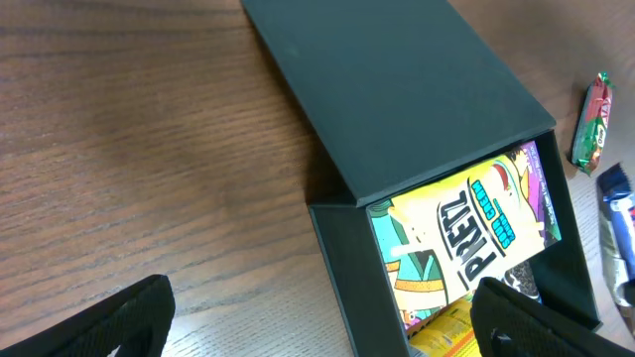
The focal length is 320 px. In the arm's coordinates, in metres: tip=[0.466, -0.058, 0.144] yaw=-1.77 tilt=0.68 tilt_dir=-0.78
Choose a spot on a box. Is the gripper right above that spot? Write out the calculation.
Box: pixel (418, 104)
Going straight down, the gripper lands at: (233, 243)
Offset right in the picture ≈ 0.114 m
Offset up in the picture ≈ 0.099 m
Picture right, in the arm's axes = (cos(yaw), sin(yaw)) = (cos(-1.77), sin(-1.77)) = (-0.198, -0.980)
Picture up, in the arm's axes = (-sin(yaw), cos(yaw)) = (0.980, -0.198)
Move = offset right · picture right + offset up · picture up = 0.114 · (-0.198, -0.980) + 0.099 · (0.980, -0.198) = (0.074, -0.131) m
Goal = tip + move = (0.466, -0.058) + (0.074, -0.131) = (0.540, -0.189) m
Length of the move = √(0.074² + (-0.131)²) = 0.150 m
Lined up (within 0.02 m)? 0.150 ≥ 0.02, so no
